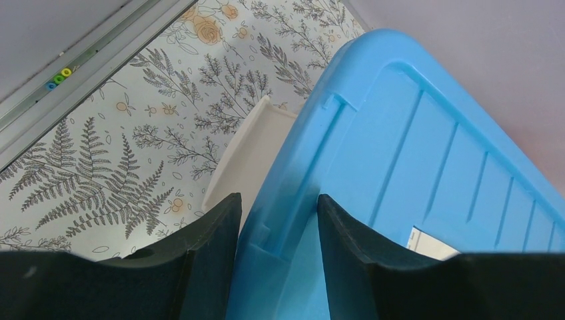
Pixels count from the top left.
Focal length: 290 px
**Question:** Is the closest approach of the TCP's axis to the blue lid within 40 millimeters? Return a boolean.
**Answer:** False

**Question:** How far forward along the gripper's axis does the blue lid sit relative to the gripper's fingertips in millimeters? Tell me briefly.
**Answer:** 39 millimeters more.

